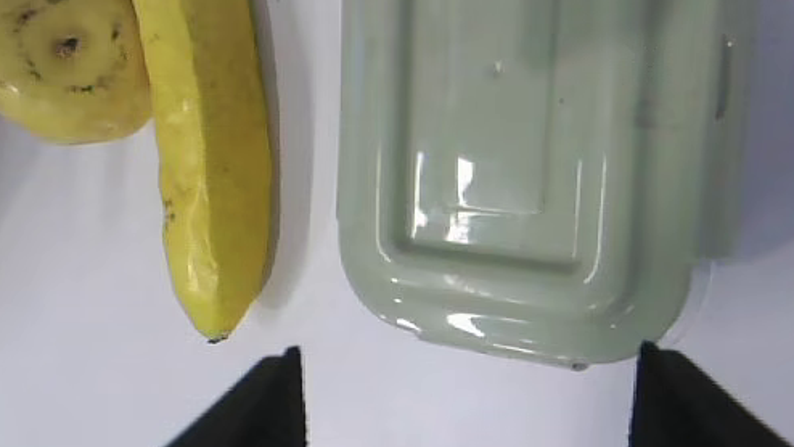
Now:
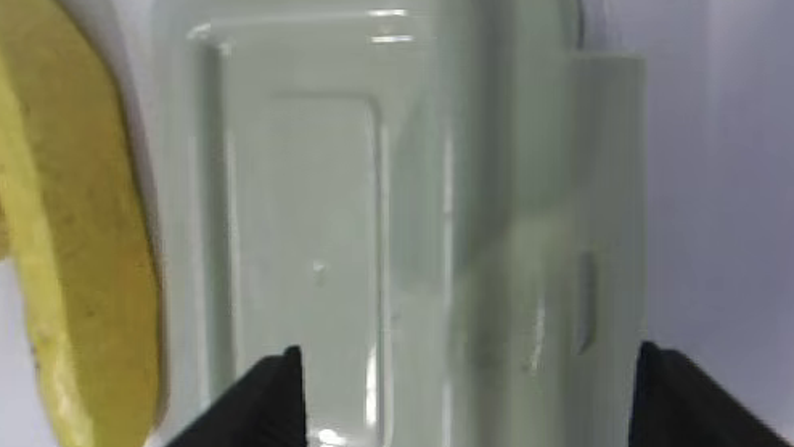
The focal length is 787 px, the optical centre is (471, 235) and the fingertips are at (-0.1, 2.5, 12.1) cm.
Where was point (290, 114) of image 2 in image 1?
out of view
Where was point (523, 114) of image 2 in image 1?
out of view
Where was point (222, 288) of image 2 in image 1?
[409, 94]
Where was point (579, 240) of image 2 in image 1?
[719, 30]
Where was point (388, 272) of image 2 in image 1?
[558, 62]
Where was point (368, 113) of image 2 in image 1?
out of view
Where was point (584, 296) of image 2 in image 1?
[720, 75]
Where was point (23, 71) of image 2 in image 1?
out of view
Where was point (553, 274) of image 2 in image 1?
[700, 52]
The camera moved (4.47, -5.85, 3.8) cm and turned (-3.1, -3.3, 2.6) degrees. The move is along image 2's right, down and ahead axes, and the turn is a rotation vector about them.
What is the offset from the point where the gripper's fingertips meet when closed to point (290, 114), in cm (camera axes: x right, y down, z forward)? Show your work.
Match in image 1: out of view, so can't triangulate
Depth: about 15.1 cm
Right of the camera = (x - centre x) * depth / focal length = (290 - 471) * 15.1 / 787 = -3.5 cm
Down from the camera = (y - centre y) * depth / focal length = (114 - 235) * 15.1 / 787 = -2.3 cm
From the fingertips = (right, down, depth) - fingertips = (-3.5, -2.3, 15.1) - (-0.1, 2.5, 12.1) = (-3.4, -4.8, 3.0) cm
Would closing now pinch that exact spot? no
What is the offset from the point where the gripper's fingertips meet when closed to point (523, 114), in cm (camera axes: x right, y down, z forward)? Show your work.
Match in image 1: out of view, so can't triangulate
Depth: about 13.1 cm
Right of the camera = (x - centre x) * depth / focal length = (523 - 471) * 13.1 / 787 = 0.9 cm
Down from the camera = (y - centre y) * depth / focal length = (114 - 235) * 13.1 / 787 = -2.0 cm
From the fingertips = (right, down, depth) - fingertips = (0.9, -2.0, 13.1) - (-0.1, 2.5, 12.1) = (1.0, -4.5, 1.0) cm
Would closing now pinch that exact spot? no
